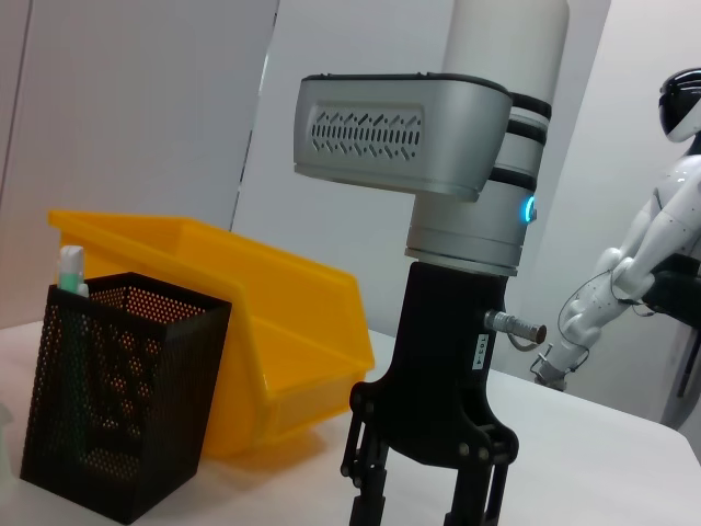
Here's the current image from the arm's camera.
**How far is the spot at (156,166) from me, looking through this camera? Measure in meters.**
0.702 m

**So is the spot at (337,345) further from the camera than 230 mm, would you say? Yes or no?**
Yes

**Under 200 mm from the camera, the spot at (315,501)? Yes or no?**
No

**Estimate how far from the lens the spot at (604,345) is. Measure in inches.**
97.1 in

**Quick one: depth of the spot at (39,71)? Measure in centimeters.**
52.6 cm

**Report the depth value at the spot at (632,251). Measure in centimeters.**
200.4 cm

